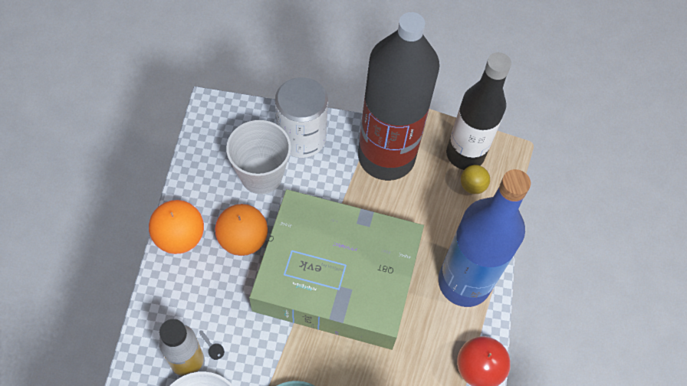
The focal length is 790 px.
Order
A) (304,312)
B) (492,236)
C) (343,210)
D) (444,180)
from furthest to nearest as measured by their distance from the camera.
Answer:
(444,180)
(343,210)
(304,312)
(492,236)

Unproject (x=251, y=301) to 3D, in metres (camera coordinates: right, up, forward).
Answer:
(-0.120, -0.141, 1.034)

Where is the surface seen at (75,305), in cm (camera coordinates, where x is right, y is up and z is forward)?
(-66.3, -28.0, 196.3)

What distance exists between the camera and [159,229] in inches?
41.59

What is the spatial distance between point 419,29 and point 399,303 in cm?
35.1

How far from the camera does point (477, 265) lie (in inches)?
37.76

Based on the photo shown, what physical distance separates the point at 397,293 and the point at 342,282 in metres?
0.07

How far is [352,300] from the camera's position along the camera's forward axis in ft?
3.37

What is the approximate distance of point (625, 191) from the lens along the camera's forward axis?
7.142ft

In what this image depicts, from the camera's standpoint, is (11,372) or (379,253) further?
(11,372)

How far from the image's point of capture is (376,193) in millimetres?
1163

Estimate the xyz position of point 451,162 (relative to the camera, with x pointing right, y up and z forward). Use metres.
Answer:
(0.163, 0.045, 1.189)

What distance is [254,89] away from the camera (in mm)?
2272

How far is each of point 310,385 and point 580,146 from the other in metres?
1.47

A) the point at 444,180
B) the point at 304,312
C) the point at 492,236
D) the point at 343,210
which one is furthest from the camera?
the point at 444,180

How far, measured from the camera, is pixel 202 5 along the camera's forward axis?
7.876ft

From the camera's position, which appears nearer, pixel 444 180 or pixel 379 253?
pixel 379 253

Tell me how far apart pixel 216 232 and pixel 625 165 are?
4.903 ft

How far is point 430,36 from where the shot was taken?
2.39 metres

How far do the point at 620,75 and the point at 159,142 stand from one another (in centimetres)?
135.6

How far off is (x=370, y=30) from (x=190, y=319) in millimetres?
1505

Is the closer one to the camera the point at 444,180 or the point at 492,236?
the point at 492,236

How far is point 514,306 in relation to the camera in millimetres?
2013
